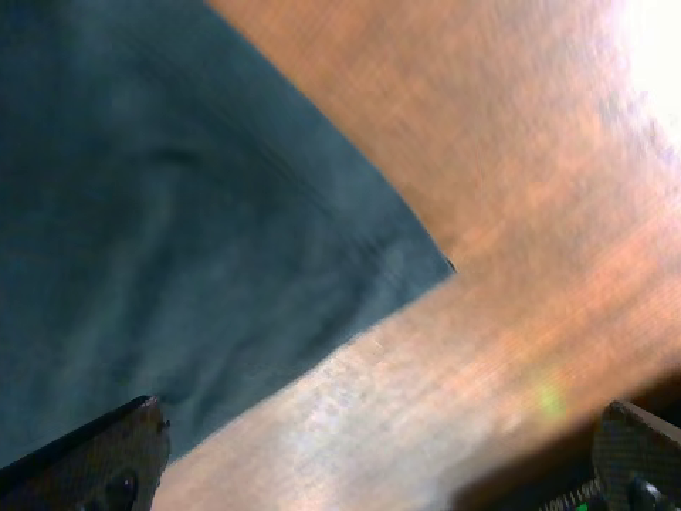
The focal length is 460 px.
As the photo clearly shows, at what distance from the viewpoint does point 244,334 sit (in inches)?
8.16

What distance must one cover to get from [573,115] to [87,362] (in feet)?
0.764

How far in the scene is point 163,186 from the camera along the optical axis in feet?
0.556

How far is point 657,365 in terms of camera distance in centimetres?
19.7

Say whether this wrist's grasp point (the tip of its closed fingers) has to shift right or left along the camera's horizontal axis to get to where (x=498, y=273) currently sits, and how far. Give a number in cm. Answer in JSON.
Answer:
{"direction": "right", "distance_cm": 5.4}

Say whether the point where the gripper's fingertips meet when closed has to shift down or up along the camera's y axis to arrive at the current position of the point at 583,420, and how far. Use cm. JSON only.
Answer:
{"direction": "down", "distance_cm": 4.9}

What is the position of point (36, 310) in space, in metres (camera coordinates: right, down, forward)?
(-0.132, 0.024, 0.211)

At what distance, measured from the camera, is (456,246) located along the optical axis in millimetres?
171

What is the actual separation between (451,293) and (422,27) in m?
0.099

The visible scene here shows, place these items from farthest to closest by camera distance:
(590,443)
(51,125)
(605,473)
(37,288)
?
(590,443) → (37,288) → (51,125) → (605,473)

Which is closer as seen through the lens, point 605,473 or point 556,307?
point 605,473

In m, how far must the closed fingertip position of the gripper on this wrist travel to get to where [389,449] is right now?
0.171

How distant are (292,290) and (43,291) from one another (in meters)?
0.107

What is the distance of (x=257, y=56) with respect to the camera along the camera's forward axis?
0.140m

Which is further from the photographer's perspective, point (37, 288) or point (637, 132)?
point (37, 288)

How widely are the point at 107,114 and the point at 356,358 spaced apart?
0.447 ft

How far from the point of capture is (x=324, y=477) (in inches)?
10.64

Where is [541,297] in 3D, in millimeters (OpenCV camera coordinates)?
(82, 17, 181)

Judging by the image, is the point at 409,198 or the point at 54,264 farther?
the point at 54,264

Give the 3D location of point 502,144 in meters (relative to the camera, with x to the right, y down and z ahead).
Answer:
(0.054, -0.037, 0.147)

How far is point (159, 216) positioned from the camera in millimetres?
177

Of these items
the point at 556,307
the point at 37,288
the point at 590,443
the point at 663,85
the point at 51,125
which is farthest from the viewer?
the point at 590,443

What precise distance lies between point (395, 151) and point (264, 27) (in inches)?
2.12

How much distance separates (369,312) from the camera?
0.193 m

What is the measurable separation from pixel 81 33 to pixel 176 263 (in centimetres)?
8.4

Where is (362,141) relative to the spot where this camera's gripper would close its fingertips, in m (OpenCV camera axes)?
(-0.001, -0.072, 0.057)

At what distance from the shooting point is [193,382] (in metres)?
0.229
